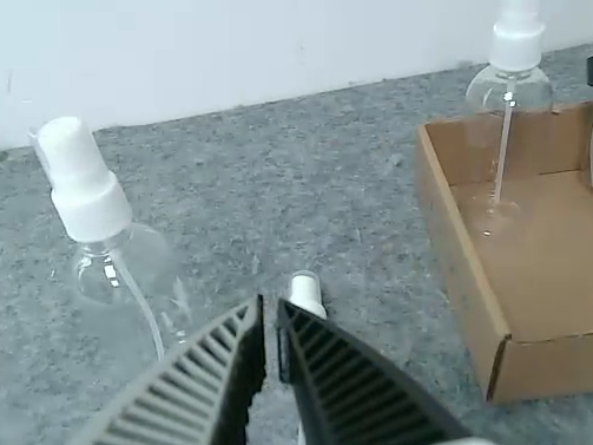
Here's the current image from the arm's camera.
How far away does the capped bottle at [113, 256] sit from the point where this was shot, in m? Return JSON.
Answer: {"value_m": 0.253}
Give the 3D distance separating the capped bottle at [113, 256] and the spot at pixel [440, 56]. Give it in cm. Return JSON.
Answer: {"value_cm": 46.7}
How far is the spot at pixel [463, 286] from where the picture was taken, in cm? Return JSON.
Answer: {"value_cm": 31.6}
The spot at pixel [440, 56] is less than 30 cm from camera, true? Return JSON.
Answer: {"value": false}
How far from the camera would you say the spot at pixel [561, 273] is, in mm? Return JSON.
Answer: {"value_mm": 369}
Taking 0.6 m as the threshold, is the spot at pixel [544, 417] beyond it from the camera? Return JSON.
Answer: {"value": false}
